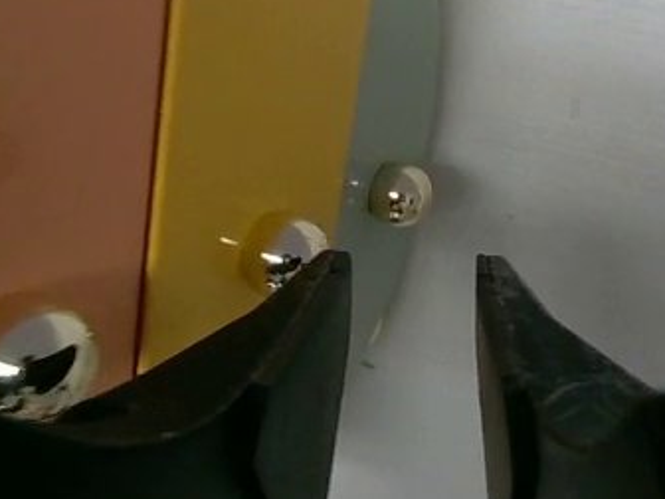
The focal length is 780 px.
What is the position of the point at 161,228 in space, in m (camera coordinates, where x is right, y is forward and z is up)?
(-0.035, 0.170, 0.005)

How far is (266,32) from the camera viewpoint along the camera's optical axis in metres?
0.179

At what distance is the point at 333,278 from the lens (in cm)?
13.2

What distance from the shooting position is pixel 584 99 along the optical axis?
285 millimetres

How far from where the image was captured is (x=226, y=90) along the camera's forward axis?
0.174 meters

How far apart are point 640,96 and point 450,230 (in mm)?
97

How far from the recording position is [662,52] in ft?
0.874

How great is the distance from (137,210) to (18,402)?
44 millimetres

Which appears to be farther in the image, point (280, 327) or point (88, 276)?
point (88, 276)

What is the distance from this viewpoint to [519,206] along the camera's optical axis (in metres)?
0.309

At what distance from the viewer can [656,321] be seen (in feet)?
0.966

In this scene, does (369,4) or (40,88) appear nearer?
(40,88)

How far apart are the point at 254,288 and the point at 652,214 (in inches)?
6.49

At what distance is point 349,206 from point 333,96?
0.047 metres

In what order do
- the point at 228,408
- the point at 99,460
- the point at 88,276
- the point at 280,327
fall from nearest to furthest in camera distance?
the point at 99,460 < the point at 228,408 < the point at 280,327 < the point at 88,276

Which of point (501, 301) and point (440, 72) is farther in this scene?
point (440, 72)

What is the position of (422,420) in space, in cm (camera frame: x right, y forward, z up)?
(4.2, 35.9, -7.8)

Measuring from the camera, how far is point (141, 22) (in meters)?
0.149

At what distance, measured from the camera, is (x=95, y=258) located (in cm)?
15.7

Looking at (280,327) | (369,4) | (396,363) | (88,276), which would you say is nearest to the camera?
(280,327)

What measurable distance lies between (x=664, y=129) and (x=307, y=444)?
0.220m

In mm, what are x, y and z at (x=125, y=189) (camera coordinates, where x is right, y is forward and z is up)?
(-40, 159, 12)

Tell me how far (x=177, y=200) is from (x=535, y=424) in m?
0.116
